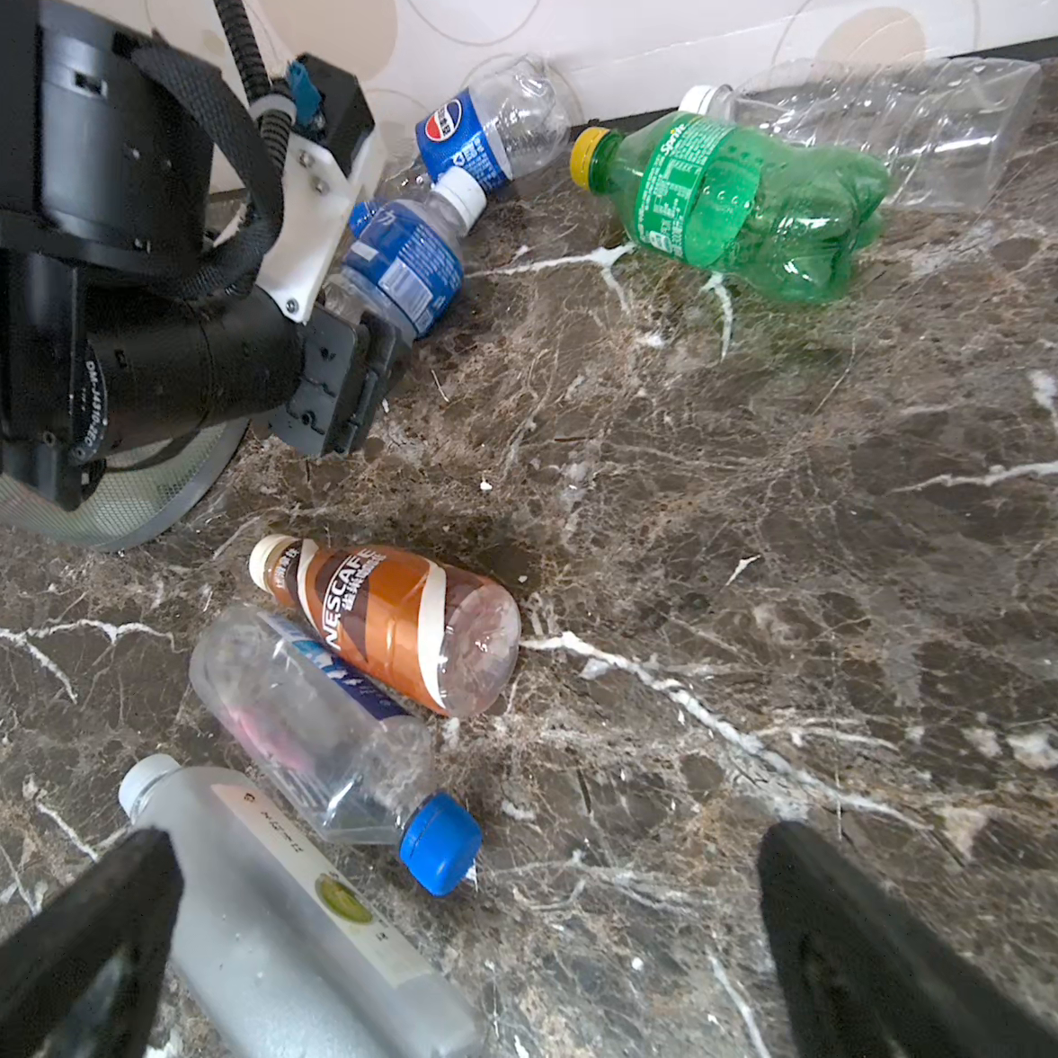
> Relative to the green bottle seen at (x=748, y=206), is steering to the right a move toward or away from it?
toward
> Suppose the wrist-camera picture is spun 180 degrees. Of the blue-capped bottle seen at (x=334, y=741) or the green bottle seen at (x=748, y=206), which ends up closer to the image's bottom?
the green bottle
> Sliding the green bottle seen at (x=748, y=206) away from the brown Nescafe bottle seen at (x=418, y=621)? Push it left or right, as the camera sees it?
right
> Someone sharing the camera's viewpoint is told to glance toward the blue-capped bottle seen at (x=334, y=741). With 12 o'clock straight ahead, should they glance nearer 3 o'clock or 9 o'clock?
9 o'clock
